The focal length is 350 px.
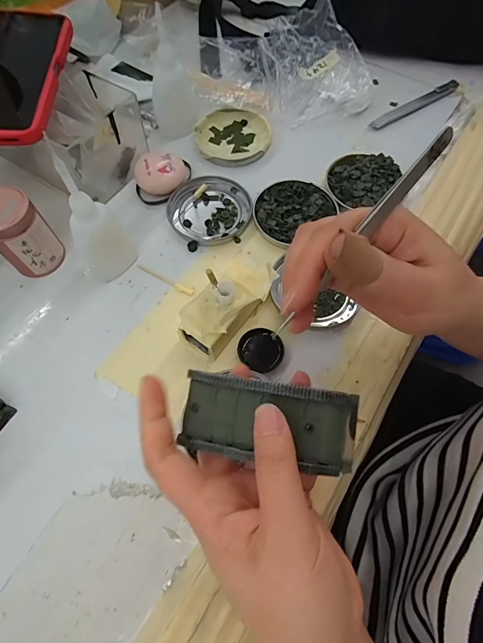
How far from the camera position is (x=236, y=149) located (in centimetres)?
38.2

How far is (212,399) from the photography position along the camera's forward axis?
0.682ft

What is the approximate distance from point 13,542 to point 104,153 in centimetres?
32.0

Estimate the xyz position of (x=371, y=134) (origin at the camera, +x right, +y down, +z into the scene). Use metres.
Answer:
(0.144, -0.208, 0.393)

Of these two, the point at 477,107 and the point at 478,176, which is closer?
the point at 478,176

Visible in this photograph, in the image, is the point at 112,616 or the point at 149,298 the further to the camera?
the point at 149,298

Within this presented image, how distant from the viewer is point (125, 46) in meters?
0.464

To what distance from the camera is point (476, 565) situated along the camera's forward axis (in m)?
0.171

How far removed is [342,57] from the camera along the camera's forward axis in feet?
1.292

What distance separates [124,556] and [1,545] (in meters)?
0.081

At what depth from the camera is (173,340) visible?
0.962ft

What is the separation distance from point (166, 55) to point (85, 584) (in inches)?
16.81

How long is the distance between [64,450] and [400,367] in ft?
0.854

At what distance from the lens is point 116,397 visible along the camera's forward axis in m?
0.272

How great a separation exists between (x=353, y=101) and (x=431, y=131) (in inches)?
3.82

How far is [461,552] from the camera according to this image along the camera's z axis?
18.5cm

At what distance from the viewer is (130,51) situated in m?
0.460

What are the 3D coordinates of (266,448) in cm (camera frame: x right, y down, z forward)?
(1.2, 6.1, 16.9)

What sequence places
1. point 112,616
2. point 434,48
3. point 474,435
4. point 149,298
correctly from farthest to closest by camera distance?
1. point 434,48
2. point 149,298
3. point 474,435
4. point 112,616

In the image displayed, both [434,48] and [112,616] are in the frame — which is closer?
[112,616]

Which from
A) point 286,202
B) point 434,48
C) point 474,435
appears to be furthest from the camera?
point 434,48

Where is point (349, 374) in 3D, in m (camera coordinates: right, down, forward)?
(0.085, 0.042, 0.279)

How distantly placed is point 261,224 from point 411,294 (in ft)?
0.591
